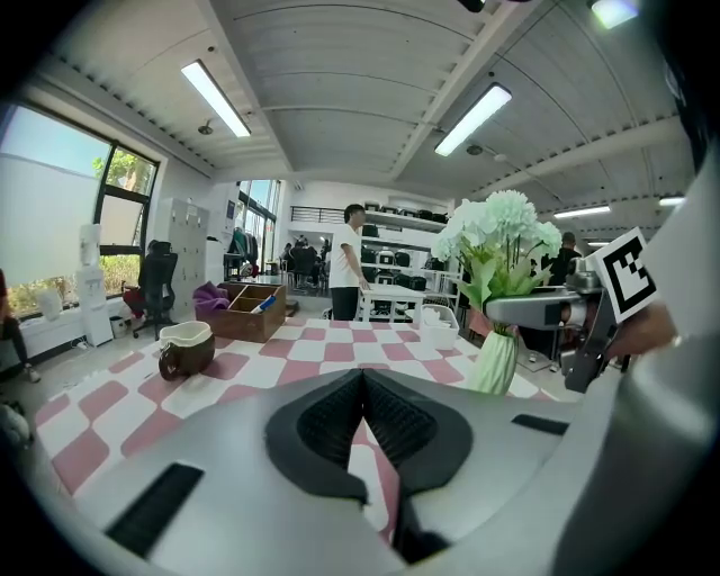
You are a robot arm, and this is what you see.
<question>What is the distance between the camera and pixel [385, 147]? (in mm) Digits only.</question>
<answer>2200</answer>
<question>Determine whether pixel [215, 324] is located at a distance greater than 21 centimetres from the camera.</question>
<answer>Yep.</answer>
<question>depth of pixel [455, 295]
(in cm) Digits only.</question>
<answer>295.8</answer>
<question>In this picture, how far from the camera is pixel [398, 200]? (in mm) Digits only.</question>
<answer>5343</answer>
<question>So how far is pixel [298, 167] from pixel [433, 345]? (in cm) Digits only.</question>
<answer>360.0</answer>
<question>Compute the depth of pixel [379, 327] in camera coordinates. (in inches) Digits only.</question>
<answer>20.5</answer>
